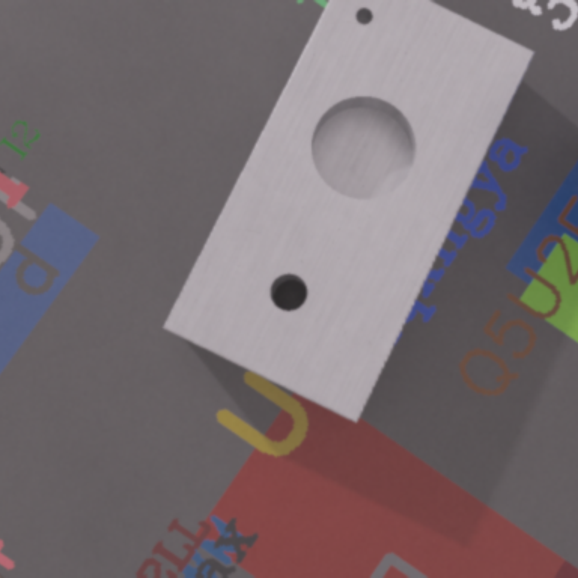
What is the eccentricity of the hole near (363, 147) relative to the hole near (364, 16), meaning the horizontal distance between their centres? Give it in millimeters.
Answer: about 40 mm
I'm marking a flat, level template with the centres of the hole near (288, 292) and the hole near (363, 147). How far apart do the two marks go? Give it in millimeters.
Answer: about 49 mm
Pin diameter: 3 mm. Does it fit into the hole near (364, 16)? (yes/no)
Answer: yes
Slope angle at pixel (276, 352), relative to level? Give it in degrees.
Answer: about 0°
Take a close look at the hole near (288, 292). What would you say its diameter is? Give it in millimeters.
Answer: about 11 mm
